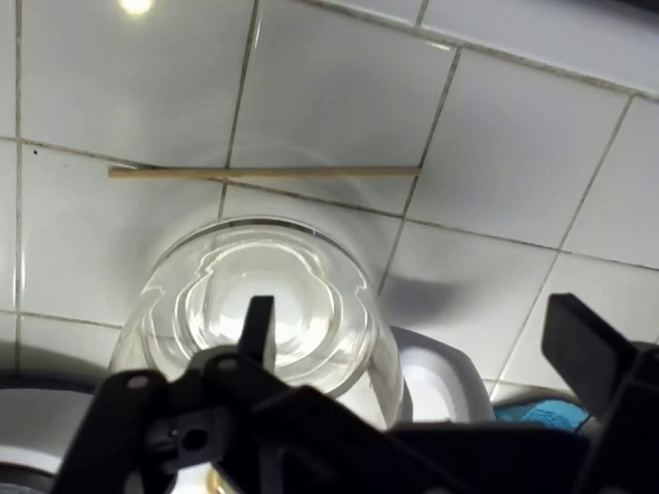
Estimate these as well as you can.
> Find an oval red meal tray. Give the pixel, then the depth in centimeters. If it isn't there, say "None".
None
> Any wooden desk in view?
no
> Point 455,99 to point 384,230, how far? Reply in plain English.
The segment joining point 455,99 and point 384,230 has a length of 8.8 cm.
